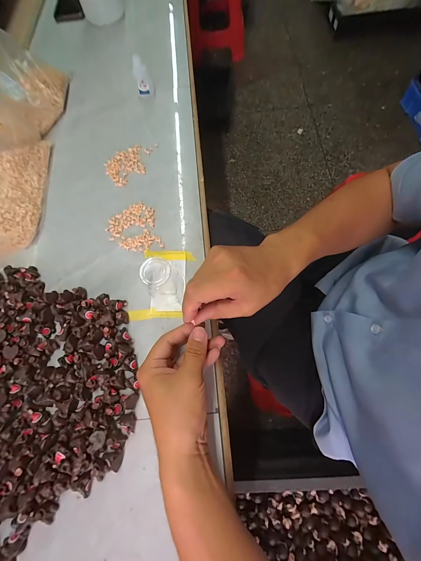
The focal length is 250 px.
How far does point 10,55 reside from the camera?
46.4 centimetres

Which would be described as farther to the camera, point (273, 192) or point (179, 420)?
point (273, 192)

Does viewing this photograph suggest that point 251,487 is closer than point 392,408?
No

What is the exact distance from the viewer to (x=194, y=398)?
0.254m

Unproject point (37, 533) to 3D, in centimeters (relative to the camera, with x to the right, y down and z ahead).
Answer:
(-19.2, 28.0, 28.0)

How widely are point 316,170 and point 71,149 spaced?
1183mm

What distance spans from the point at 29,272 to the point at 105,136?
0.984 feet

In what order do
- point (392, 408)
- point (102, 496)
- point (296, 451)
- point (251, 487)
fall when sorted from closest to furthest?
1. point (392, 408)
2. point (102, 496)
3. point (251, 487)
4. point (296, 451)

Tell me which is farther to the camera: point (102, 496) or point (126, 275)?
point (126, 275)

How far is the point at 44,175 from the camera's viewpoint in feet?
1.485

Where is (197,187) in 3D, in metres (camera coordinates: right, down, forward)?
(-0.023, -0.161, 0.436)

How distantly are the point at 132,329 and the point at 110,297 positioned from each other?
62 mm

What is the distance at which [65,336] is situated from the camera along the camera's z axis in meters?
0.344

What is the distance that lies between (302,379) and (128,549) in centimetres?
30.2

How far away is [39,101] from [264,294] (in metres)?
0.562

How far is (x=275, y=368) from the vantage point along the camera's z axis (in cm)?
41.8

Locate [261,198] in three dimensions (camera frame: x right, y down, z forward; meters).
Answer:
(0.255, -0.412, 1.271)

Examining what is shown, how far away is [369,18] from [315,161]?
1.008 metres

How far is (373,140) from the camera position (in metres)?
1.334

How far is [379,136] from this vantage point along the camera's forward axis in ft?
4.407

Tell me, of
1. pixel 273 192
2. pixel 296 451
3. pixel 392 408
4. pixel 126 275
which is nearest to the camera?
pixel 392 408

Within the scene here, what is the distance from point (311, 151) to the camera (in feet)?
4.346

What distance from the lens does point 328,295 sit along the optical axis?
40.9 centimetres
